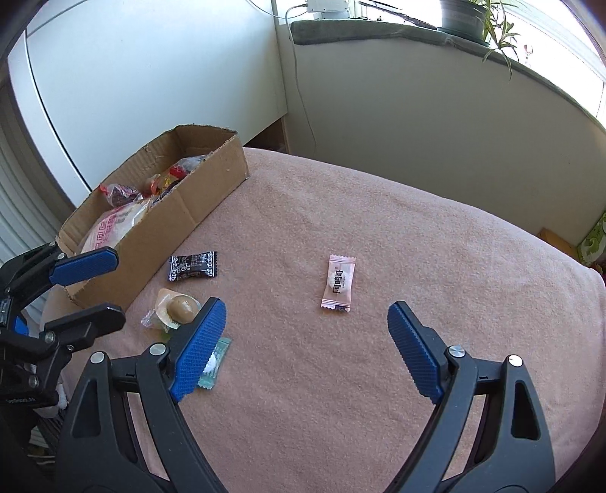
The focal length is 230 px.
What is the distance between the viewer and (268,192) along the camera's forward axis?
25.8 centimetres

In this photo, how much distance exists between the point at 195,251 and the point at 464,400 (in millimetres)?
239

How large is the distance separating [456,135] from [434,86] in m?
0.143

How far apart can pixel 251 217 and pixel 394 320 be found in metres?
0.181

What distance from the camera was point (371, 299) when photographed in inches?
6.90

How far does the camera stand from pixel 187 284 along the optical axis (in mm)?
198

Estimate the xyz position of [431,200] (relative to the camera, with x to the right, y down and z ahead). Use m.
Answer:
(0.143, -0.044, 0.233)

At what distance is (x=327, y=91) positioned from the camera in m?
0.569

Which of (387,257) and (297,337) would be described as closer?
(297,337)

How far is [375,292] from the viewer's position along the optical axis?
17.8 cm

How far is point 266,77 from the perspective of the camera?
55.2 centimetres

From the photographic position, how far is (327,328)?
0.542 feet

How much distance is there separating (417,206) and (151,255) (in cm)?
27.8

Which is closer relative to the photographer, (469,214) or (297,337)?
(297,337)

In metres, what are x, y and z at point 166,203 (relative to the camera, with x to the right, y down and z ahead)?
(-0.127, -0.033, 0.186)

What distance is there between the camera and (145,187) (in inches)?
11.04

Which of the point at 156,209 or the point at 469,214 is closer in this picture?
the point at 156,209

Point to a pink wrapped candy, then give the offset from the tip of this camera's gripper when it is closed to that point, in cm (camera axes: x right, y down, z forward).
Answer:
[338, 283], offset (2.6, -0.2, 5.2)
